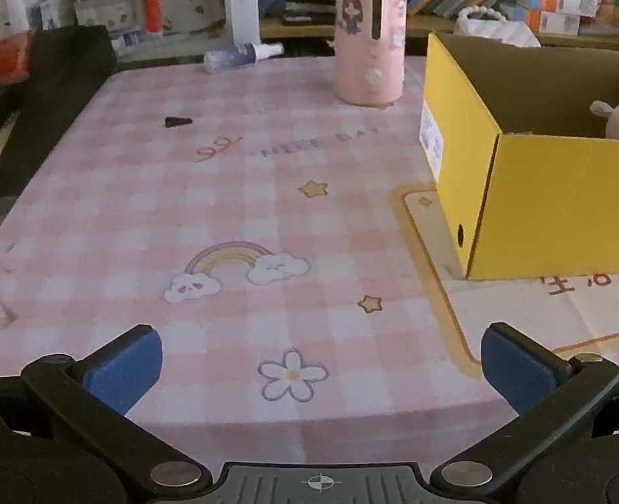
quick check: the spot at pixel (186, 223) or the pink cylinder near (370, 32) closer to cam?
the spot at pixel (186, 223)
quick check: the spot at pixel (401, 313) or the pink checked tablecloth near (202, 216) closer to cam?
the spot at pixel (401, 313)
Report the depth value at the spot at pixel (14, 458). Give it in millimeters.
60 millimeters
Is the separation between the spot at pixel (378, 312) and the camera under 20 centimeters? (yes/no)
no
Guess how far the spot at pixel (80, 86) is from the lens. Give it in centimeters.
61.4 centimeters
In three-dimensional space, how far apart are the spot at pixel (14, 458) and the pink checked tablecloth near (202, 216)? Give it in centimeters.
36.8 centimeters
